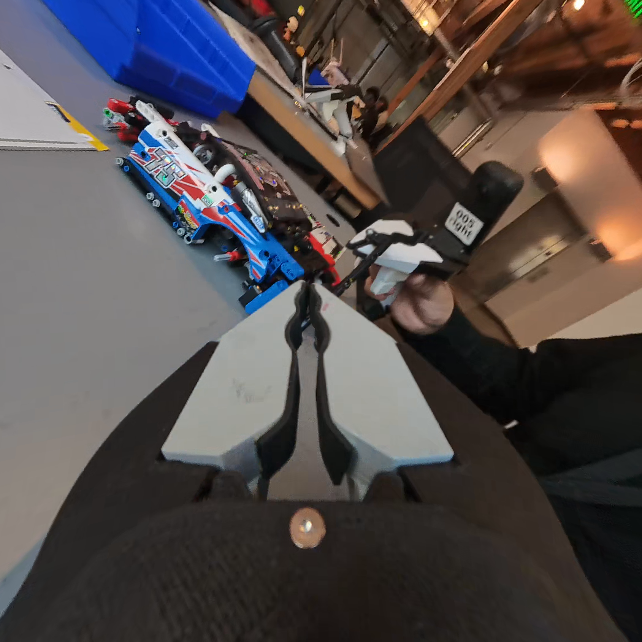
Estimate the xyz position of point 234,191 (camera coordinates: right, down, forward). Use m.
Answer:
(-0.071, -0.105, 0.241)

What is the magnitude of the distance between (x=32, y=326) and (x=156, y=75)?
36.8 centimetres

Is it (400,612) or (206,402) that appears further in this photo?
(206,402)

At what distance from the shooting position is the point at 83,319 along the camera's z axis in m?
0.156

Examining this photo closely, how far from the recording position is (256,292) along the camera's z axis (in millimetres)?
240

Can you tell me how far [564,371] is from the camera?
391 millimetres

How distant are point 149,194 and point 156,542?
0.266 metres

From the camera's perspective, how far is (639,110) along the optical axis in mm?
4074

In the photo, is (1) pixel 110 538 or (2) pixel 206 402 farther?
(2) pixel 206 402

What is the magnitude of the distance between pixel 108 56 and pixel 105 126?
0.138 meters

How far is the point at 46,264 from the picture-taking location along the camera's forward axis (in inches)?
6.31

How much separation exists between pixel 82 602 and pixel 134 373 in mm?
135

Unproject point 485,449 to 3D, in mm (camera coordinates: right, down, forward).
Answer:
(35, 27, 68)

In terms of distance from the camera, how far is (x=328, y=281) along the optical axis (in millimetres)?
310

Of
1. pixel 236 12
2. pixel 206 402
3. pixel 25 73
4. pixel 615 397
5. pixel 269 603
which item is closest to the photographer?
pixel 269 603

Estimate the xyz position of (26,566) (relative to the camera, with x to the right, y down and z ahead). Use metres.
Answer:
(-0.097, 0.080, 0.098)

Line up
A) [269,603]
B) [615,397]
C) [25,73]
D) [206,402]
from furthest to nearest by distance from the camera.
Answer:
[615,397] > [25,73] > [206,402] > [269,603]

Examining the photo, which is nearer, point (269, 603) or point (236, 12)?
point (269, 603)

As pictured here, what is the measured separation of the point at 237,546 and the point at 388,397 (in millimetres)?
46

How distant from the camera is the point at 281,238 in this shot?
10.35 inches

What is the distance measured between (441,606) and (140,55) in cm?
47.9

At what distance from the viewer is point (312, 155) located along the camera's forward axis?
0.605m

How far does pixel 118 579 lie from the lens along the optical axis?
0.144 feet
